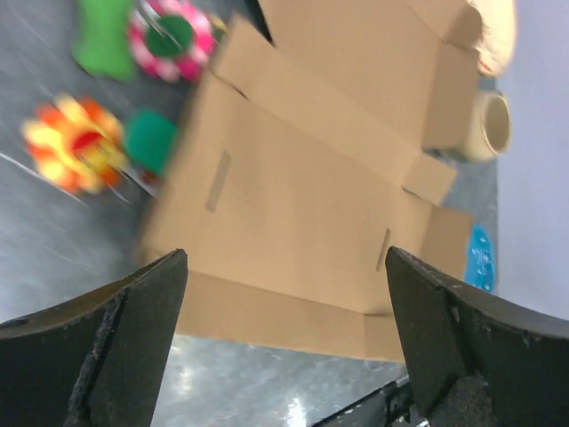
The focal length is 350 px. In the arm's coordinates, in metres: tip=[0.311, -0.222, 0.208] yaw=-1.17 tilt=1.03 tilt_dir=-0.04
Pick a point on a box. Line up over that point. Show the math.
Box: pixel (300, 173)
Going straight down, the gripper lands at: (169, 239)
Offset right in the picture ≈ 0.154 m
Offset up in the picture ≈ 0.067 m
Picture right, in the arm's axes = (cos(yaw), sin(yaw)) = (cos(-1.17), sin(-1.17)) = (0.390, -0.921)
Picture up, in the arm's axes = (-sin(yaw), cos(yaw)) = (0.921, 0.390)
Move = offset right * picture right + offset up * picture up = 0.154 * (0.390, -0.921) + 0.067 * (0.921, 0.390) = (0.122, -0.116) m
Target = tip + move = (0.311, -0.222) + (0.122, -0.116) = (0.433, -0.338) m
Length of the move = sqrt(0.122^2 + (-0.116)^2) = 0.168 m
Lined up to begin with (within 0.02 m)? 0.168 >= 0.02, so no
